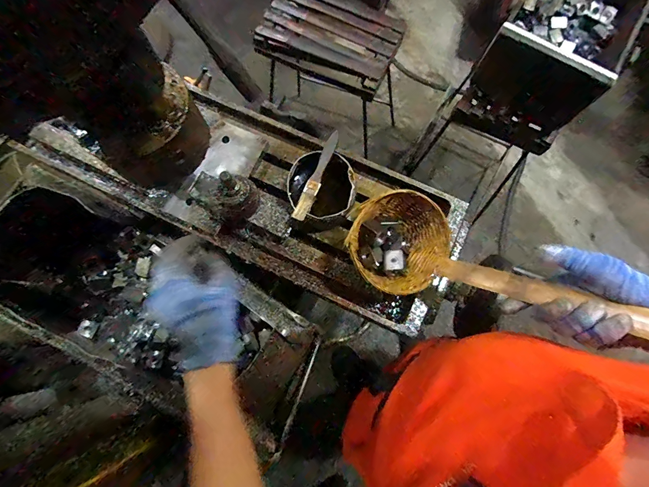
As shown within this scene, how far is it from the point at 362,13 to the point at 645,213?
1.56 metres

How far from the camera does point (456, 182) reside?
146.6cm

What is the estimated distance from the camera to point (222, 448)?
0.32 meters

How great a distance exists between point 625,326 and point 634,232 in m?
1.61

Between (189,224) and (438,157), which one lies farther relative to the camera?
(438,157)

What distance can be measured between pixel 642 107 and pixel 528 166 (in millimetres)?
686

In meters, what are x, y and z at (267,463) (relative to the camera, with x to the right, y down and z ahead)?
(-0.078, 0.299, 0.452)

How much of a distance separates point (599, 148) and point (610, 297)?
1.83 meters

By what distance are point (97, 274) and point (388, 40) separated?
95.5cm

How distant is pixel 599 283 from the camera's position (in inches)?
12.43

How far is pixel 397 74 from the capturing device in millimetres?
1619

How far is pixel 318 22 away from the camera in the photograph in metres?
1.01

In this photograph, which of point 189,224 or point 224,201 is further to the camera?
point 189,224

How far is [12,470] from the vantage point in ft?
1.10

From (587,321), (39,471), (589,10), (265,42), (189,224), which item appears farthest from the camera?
(265,42)

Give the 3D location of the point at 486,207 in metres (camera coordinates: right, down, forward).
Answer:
(0.722, -0.162, 1.484)

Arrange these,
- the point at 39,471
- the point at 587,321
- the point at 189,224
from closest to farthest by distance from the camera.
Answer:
1. the point at 587,321
2. the point at 39,471
3. the point at 189,224

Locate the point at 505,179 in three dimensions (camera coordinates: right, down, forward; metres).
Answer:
(0.819, -0.290, 1.504)

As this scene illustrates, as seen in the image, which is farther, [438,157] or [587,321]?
[438,157]

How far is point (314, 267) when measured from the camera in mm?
520

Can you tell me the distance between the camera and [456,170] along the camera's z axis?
147.3cm

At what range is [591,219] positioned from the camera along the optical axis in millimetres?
1464

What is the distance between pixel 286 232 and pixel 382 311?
189 mm
